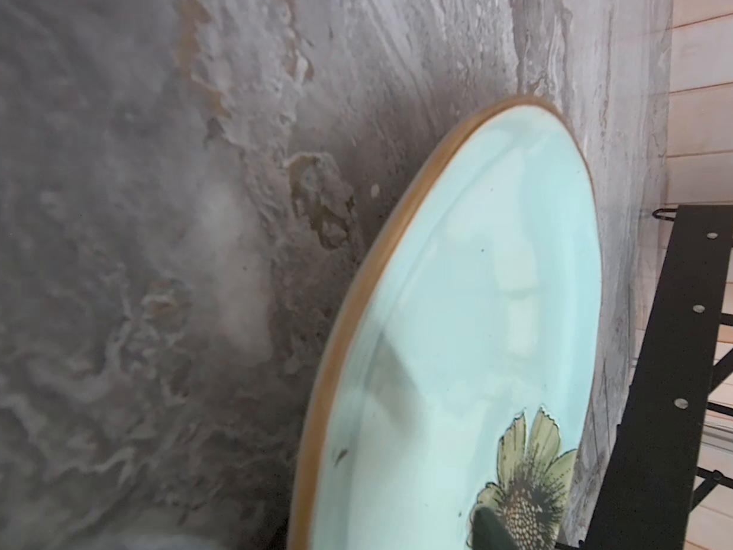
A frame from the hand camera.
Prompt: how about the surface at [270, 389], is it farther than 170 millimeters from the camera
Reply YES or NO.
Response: NO

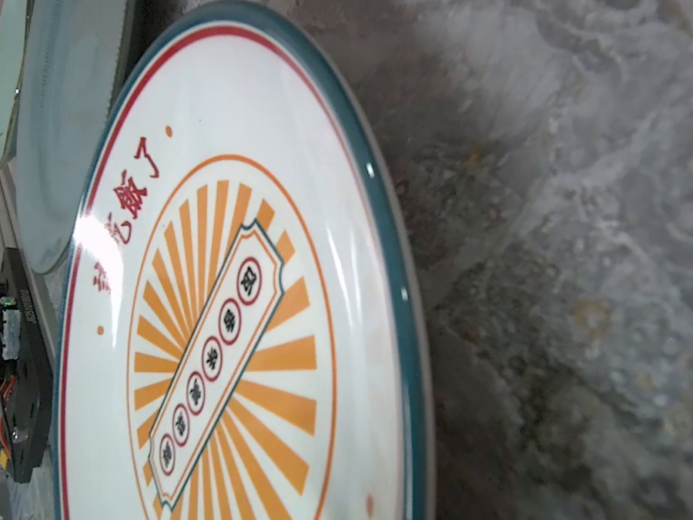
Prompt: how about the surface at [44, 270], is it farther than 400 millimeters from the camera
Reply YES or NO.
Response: NO

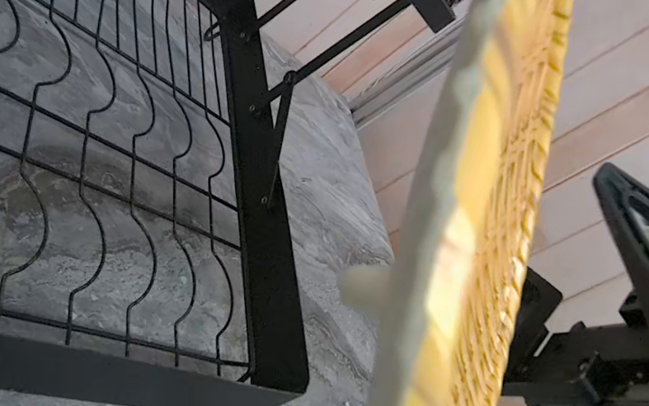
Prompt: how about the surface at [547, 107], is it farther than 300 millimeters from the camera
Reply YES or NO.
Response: NO

